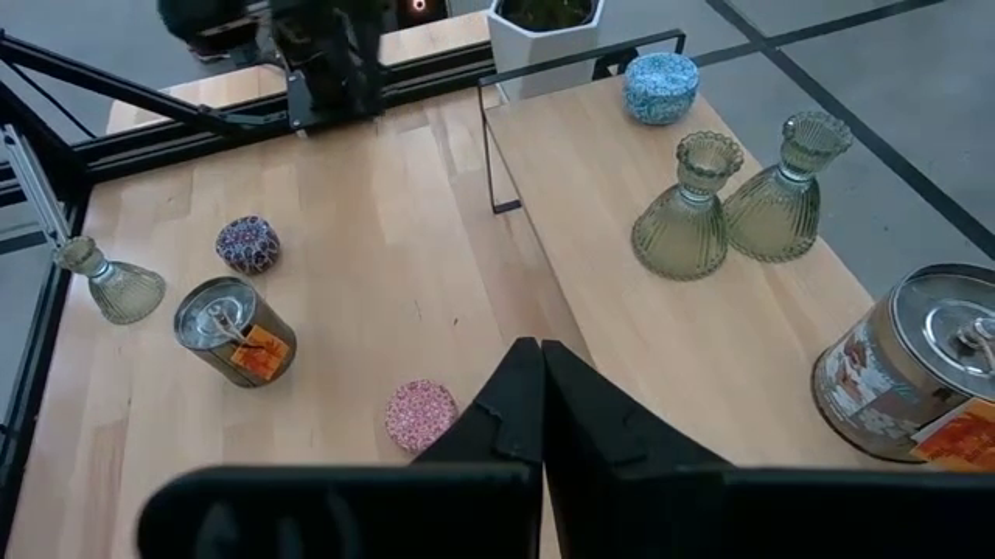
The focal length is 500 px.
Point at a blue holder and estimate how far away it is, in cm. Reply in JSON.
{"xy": [661, 86], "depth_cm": 42.1}
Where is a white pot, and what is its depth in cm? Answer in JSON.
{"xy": [543, 24], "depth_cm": 57.6}
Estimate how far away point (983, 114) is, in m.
1.756
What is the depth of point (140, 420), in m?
0.492
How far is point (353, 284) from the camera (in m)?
0.560
